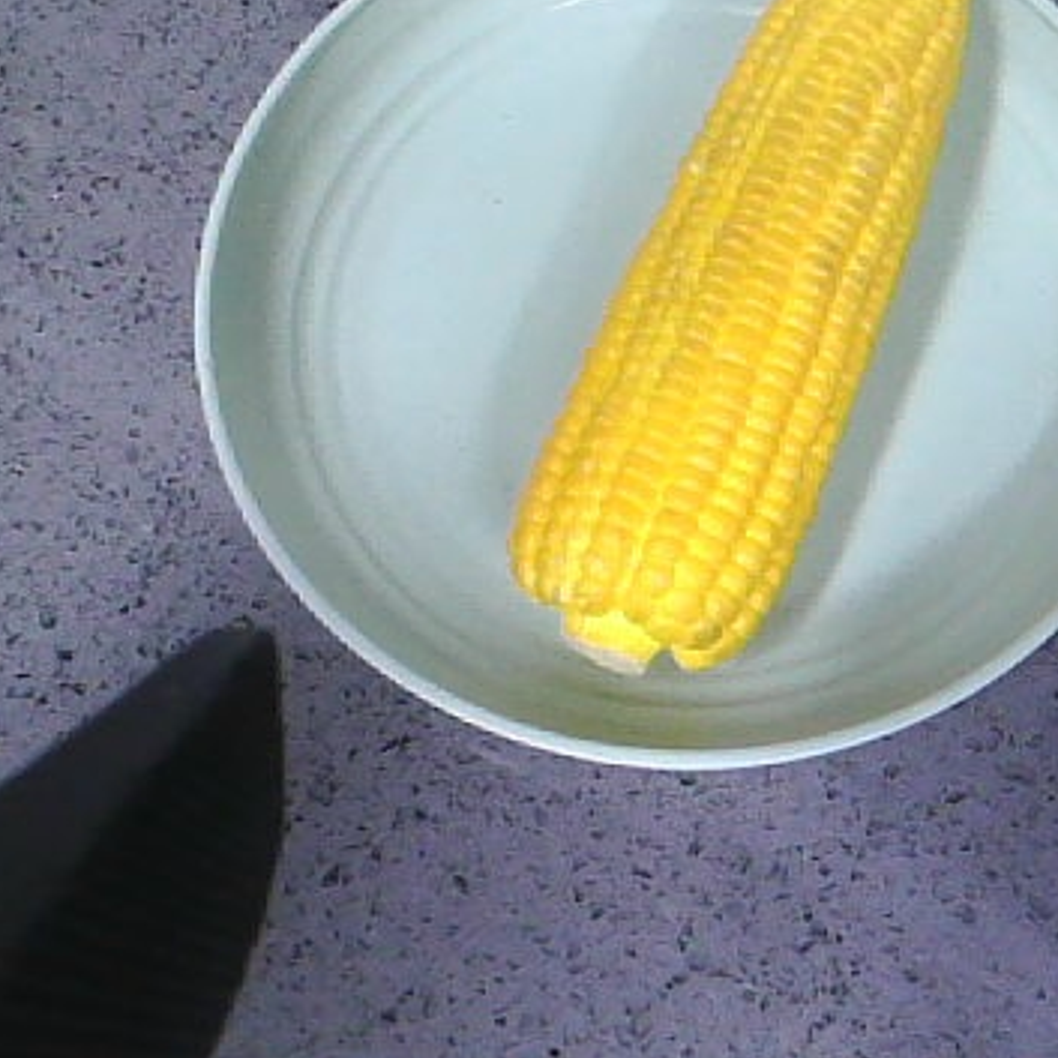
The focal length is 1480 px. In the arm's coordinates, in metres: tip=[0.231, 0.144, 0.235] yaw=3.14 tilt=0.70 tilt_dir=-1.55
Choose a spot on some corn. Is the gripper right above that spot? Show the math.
Corn: at (681, 466)
Where the gripper would land: (697, 821)
Gap right in the picture ≈ -0.004 m
Gap up in the picture ≈ 0.056 m
Picture right, in the arm's axes = (cos(yaw), sin(yaw)) = (cos(3.14), sin(3.14)) = (-1.000, 0.002)
Picture up, in the arm's axes = (-sin(yaw), cos(yaw)) = (-0.002, -1.000)
Move = gap right * picture right + gap up * picture up = -0.004 * (-1.000, 0.002) + 0.056 * (-0.002, -1.000) = (0.004, -0.056) m
New position = tip + move = (0.231, 0.144) + (0.004, -0.056) = (0.235, 0.088) m
Length of the move = sqrt(0.004^2 + (-0.056)^2) = 0.056 m
Lined up (within 0.02 m)? 0.056 >= 0.02, so no
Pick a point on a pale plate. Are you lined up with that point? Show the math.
Pale plate: at (448, 172)
Where the gripper would land: (697, 821)
Gap right in the picture ≈ -0.056 m
Gap up in the picture ≈ 0.135 m
Picture right, in the arm's axes = (cos(yaw), sin(yaw)) = (cos(3.14), sin(3.14)) = (-1.000, 0.002)
Picture up, in the arm's axes = (-sin(yaw), cos(yaw)) = (-0.002, -1.000)
Move = gap right * picture right + gap up * picture up = -0.056 * (-1.000, 0.002) + 0.135 * (-0.002, -1.000) = (0.056, -0.135) m
New position = tip + move = (0.231, 0.144) + (0.056, -0.135) = (0.287, 0.009) m
Length of the move = sqrt(0.056^2 + (-0.135)^2) = 0.146 m
Lined up (within 0.02 m)? 0.146 >= 0.02, so no
